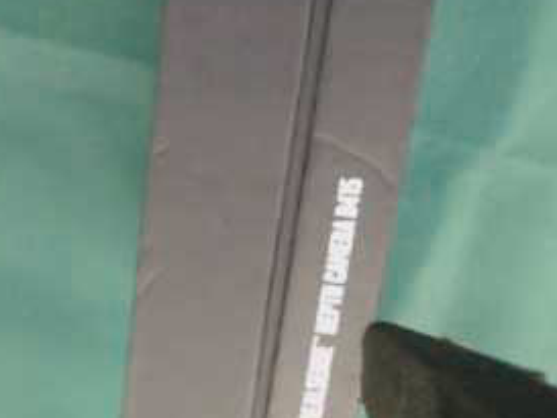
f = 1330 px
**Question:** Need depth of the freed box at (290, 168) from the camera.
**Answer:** The depth is 28.5 centimetres.

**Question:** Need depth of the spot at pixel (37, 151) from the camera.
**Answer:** The depth is 37.6 centimetres.

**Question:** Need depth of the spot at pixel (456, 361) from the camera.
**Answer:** The depth is 13.8 centimetres.

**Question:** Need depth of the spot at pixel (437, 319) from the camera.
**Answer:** The depth is 39.0 centimetres.

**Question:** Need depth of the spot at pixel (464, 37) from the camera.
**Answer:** The depth is 36.4 centimetres.

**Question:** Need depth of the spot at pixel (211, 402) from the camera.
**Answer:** The depth is 30.6 centimetres.

